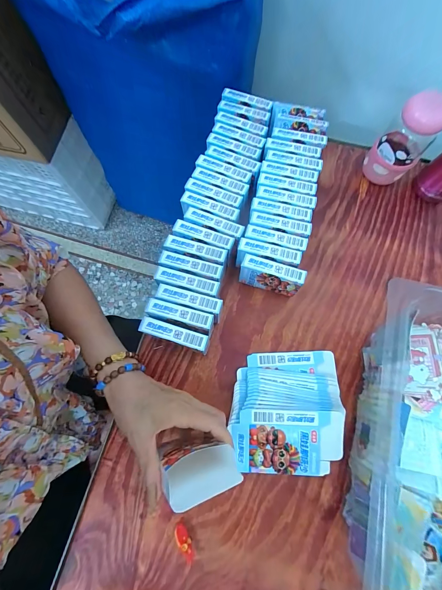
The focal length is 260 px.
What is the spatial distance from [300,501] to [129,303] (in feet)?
2.964

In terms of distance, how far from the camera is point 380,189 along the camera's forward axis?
0.483 m

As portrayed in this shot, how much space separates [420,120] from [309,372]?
0.400m

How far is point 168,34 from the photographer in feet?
1.393

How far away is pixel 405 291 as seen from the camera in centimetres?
29.5

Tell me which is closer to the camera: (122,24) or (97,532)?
(97,532)

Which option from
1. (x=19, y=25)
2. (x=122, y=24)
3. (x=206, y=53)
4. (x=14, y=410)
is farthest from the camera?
(x=19, y=25)

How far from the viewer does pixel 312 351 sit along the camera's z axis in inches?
15.62

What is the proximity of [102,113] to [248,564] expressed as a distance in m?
1.025

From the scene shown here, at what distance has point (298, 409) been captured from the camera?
33.6cm

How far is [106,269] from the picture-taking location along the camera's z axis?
109.8cm

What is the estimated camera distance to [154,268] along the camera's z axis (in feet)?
3.660

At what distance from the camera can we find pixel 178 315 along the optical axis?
0.347 meters

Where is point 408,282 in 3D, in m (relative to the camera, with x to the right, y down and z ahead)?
(0.215, -0.014, 0.296)

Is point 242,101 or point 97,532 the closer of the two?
point 97,532

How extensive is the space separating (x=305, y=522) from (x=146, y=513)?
207 mm

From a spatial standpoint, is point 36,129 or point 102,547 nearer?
point 102,547

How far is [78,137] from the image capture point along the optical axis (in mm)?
845

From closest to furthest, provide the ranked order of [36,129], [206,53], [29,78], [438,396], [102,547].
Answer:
1. [438,396]
2. [102,547]
3. [206,53]
4. [29,78]
5. [36,129]

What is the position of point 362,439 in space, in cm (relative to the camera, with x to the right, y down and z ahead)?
(18.1, 18.5, 33.0)

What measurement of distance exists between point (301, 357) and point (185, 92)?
0.647 m

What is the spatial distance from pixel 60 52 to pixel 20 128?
0.205m

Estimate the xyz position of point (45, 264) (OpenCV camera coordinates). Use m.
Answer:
(-0.218, -0.038, 0.319)
